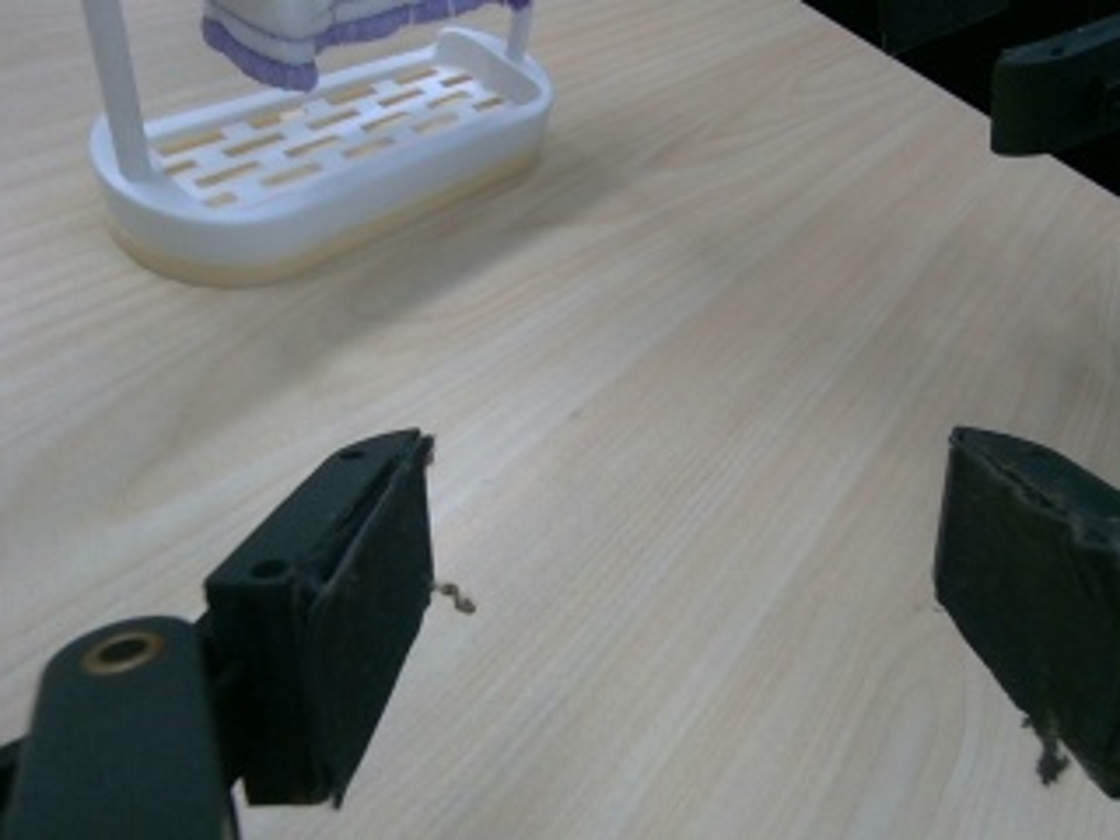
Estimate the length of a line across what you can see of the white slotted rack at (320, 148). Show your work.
Actual size ~ 14.6 cm
Edge pixels: (88, 142), (539, 146)
Size in pixels = sqrt((539 - 88)**2 + (146 - 142)**2) = 451 px
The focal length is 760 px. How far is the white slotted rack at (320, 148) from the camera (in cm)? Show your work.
Depth = focal length * actual size / size in pixels = 760 * 14.6 / 451 = 24.6 cm
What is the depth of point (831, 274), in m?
0.32
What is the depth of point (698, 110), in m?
0.38
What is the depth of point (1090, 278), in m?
0.39
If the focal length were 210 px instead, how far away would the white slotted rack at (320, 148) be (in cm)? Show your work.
Depth = focal length * actual size / size in pixels = 210 * 14.6 / 451 = 6.8 cm
